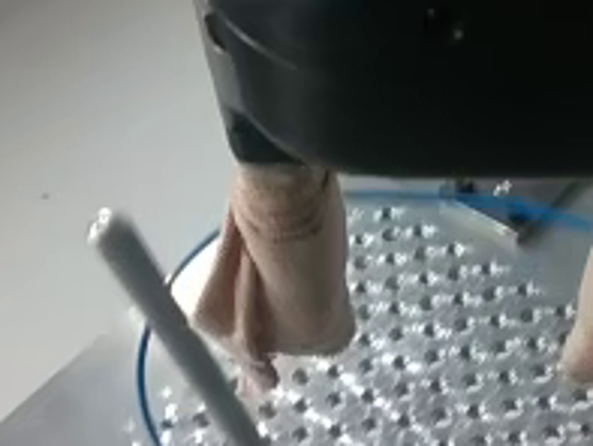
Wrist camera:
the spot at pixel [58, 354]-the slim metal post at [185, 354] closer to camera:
slim metal post at [185, 354]
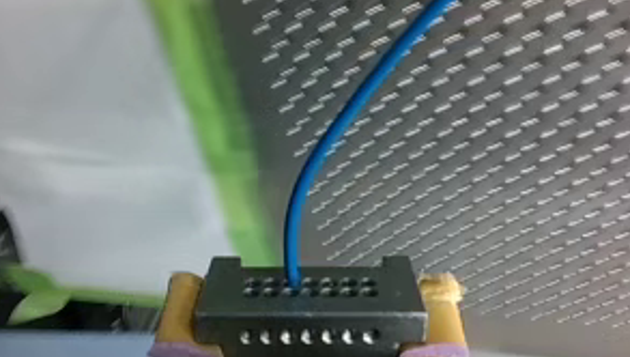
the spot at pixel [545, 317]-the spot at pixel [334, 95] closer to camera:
spot at pixel [334, 95]
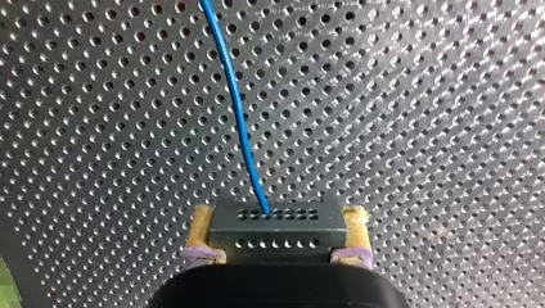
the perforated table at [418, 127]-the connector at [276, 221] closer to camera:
connector
